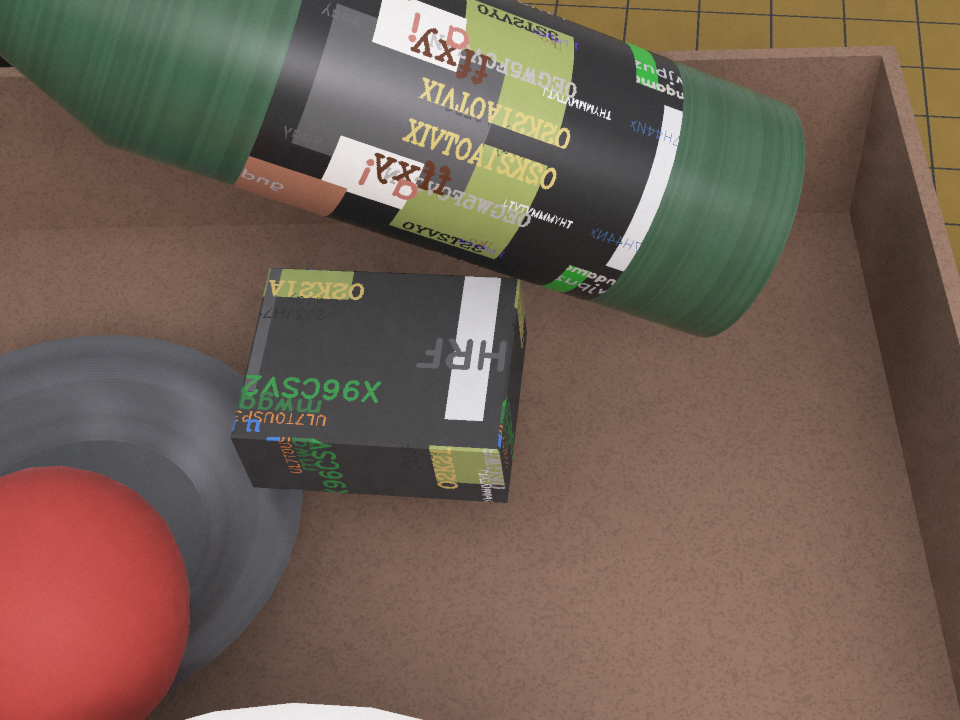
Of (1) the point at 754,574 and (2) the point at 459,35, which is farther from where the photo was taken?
(1) the point at 754,574

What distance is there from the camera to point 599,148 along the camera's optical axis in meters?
0.41

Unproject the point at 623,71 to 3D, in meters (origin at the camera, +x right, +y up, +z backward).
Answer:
(0.040, 0.080, -0.417)

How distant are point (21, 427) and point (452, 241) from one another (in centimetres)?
16.7

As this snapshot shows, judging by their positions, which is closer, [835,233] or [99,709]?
[99,709]

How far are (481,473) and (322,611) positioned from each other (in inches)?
2.62

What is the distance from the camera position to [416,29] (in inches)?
15.55

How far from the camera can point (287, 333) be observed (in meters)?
0.45

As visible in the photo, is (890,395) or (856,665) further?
(890,395)

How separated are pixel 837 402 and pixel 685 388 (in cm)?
5.0

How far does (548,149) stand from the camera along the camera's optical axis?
405mm

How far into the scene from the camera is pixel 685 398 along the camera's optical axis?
0.50 meters

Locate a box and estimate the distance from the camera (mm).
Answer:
(383, 384), 436 mm

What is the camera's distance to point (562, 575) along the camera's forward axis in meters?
0.46

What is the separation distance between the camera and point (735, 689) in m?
0.43

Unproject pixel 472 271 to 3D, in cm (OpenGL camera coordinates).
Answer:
(-0.3, 3.2, -54.1)

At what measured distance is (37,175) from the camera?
0.54 metres

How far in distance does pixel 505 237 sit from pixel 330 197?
0.163 feet
